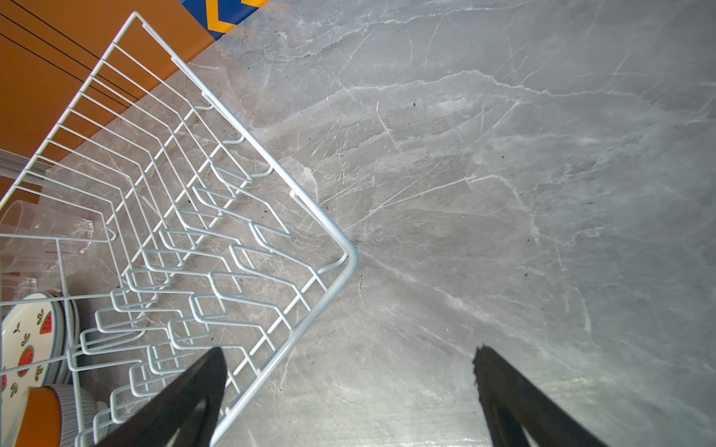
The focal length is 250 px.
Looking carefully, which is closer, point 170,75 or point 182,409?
point 182,409

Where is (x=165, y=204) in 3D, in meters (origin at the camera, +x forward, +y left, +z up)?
(0.392, 0.287, 0.018)

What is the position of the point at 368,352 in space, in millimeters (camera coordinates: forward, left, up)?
(217, -16, -111)

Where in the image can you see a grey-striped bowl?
(66, 410)

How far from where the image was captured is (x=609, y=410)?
0.15 metres

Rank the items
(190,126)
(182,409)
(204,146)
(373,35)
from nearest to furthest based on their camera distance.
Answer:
(182,409), (373,35), (204,146), (190,126)

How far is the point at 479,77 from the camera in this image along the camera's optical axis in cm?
24.0

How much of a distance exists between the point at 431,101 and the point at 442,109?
0.048 ft

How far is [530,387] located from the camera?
0.232 ft

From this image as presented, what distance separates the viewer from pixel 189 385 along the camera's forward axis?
0.246 ft

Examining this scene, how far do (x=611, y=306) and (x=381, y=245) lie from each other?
0.16 m

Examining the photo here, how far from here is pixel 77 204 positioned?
51.6 centimetres

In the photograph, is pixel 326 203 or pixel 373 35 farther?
pixel 373 35

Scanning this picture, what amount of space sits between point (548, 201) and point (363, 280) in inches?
6.31

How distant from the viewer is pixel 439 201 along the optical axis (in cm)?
22.6

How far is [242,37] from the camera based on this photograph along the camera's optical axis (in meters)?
0.43

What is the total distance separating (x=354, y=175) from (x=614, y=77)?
0.729 ft

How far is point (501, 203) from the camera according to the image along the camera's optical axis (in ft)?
0.67
